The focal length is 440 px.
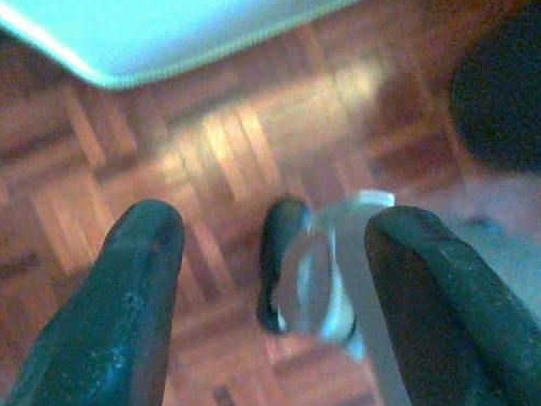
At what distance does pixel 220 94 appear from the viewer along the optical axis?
0.605 metres

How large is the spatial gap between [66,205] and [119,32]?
313 millimetres

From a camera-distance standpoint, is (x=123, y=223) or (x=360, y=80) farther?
(x=360, y=80)

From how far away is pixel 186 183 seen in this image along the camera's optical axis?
61.6cm

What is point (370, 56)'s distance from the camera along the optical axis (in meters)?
0.613

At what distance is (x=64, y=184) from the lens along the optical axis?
604mm

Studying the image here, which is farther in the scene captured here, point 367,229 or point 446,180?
point 446,180

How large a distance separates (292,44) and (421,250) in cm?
57.5

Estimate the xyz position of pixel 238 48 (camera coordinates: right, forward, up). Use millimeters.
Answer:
(-44, 586, 211)

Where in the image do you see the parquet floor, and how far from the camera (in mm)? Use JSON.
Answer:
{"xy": [29, 180], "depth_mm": 600}

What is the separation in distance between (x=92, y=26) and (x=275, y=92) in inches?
11.93

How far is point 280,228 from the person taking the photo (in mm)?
593

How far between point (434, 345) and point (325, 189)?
1.840ft

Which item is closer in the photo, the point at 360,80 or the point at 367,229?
the point at 367,229

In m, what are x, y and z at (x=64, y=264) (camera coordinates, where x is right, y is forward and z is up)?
(-0.300, 0.611, -0.090)

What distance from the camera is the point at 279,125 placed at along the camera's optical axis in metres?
0.616

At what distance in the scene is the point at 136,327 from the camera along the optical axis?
0.061 m

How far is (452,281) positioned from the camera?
0.070 m
